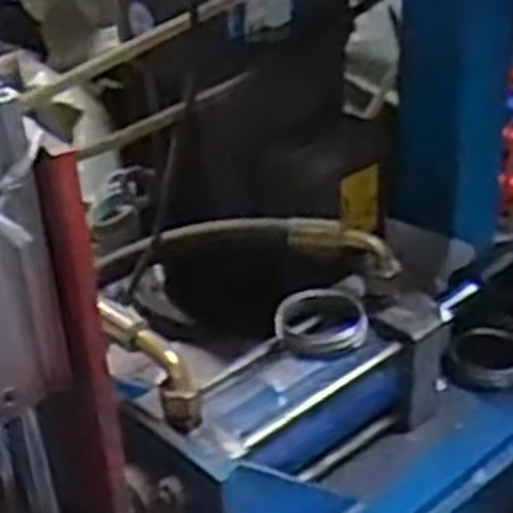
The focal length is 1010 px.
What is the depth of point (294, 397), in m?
0.634
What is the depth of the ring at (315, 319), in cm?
68.4
